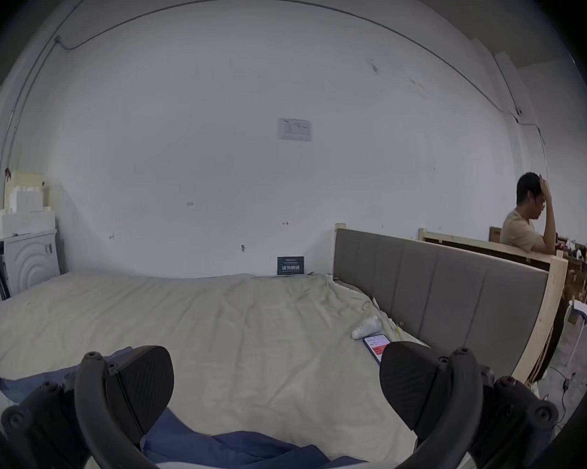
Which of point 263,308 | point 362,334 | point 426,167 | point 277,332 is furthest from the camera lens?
point 426,167

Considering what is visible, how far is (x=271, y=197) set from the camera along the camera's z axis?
4.077 feet

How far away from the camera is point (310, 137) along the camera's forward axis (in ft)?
4.12

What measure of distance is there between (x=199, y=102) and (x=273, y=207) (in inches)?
35.61

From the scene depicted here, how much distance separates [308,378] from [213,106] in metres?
1.51

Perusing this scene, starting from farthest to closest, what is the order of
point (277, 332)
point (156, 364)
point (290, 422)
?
1. point (277, 332)
2. point (290, 422)
3. point (156, 364)

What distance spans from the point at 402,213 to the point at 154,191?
5.918 ft

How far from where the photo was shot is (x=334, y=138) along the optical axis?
1.29m

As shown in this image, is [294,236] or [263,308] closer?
[263,308]

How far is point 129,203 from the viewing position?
103.9 centimetres

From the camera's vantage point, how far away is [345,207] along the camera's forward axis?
134.8 cm

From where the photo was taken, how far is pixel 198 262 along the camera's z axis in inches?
46.31

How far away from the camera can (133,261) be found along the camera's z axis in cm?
107.4

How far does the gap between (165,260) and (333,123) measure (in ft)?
4.88

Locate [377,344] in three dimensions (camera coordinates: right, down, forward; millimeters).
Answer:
(258, 321, 506)

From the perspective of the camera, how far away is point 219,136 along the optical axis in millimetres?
1135

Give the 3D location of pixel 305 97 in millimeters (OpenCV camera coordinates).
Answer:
(99, -977, 1220)

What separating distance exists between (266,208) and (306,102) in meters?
0.82

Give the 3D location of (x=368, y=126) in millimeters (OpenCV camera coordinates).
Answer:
(577, -833, 1335)

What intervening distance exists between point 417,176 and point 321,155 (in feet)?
2.91

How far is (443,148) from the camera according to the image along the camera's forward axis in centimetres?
151.5

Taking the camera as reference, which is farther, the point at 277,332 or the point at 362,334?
the point at 277,332
